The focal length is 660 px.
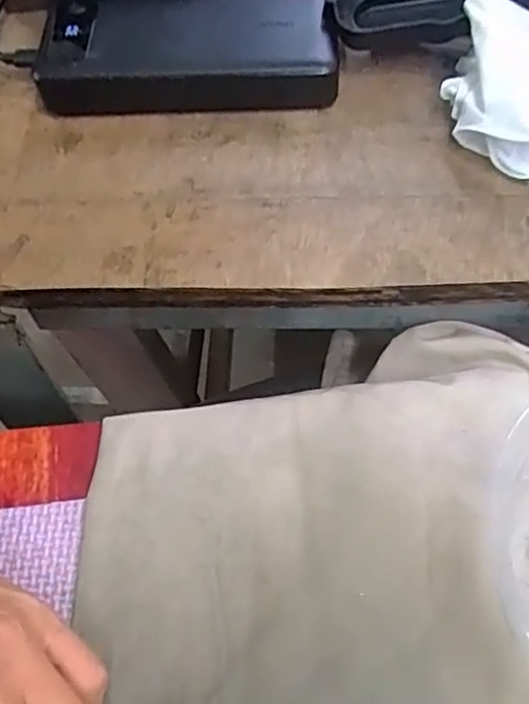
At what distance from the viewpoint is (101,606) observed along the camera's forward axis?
0.248m

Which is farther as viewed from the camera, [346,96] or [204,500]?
[346,96]

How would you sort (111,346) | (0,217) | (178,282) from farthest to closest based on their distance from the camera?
(111,346)
(0,217)
(178,282)

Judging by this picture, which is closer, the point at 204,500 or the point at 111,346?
the point at 204,500

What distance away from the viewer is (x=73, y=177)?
0.343 m

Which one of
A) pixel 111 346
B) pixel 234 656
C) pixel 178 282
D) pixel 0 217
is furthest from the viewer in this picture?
pixel 111 346

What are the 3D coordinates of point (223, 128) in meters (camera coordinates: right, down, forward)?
(-0.021, -0.117, 0.355)

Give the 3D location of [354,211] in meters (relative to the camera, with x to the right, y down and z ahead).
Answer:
(0.043, -0.067, 0.317)

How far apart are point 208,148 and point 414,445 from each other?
18.5 cm

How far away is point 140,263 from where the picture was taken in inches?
12.12

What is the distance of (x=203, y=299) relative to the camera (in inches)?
11.98

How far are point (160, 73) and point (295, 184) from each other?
0.303ft

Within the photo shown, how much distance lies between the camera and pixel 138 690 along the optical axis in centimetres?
23.2

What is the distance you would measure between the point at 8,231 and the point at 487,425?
24.2 cm

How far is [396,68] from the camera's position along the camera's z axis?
368 mm

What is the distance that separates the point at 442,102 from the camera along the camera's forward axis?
0.345 m

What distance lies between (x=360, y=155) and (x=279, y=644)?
0.234 meters

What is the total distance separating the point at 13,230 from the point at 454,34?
0.791 ft

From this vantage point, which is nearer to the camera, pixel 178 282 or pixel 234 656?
pixel 234 656

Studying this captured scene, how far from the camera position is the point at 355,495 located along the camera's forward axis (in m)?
0.265

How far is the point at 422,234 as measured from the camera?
12.12 inches

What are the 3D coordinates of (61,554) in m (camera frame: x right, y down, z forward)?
(-0.081, 0.082, 0.263)

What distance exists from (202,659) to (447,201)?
0.229 m
